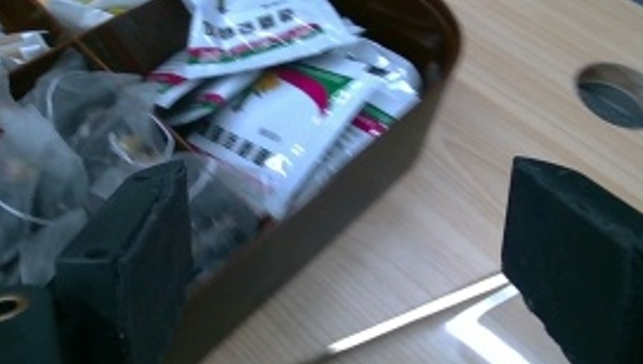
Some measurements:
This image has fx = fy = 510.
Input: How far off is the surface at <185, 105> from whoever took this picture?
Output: About 0.211 metres
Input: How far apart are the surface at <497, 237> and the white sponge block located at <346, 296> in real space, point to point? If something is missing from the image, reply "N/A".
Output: N/A
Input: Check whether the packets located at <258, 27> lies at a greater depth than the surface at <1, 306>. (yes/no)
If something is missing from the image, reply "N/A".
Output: Yes
